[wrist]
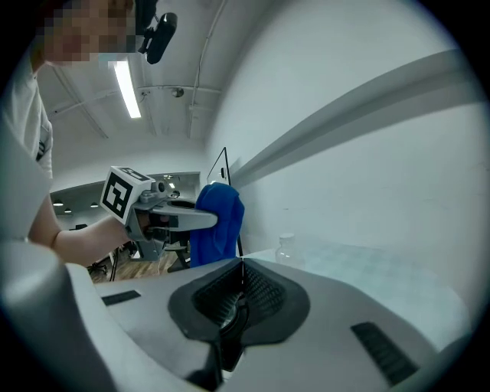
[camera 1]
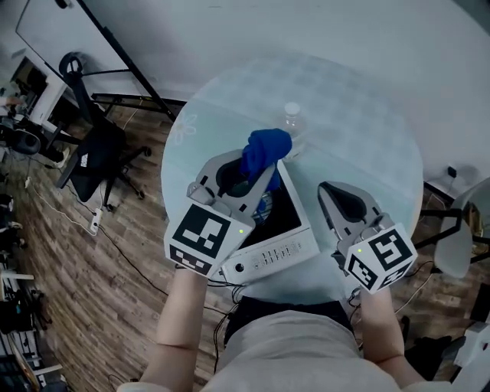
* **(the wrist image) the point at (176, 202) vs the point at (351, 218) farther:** the point at (351, 218)
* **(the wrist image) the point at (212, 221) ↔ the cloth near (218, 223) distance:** 12 mm
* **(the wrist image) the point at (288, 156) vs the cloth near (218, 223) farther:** the point at (288, 156)
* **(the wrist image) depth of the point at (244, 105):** 1024 mm
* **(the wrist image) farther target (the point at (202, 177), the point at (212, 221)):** the point at (202, 177)
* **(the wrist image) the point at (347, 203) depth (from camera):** 511 mm
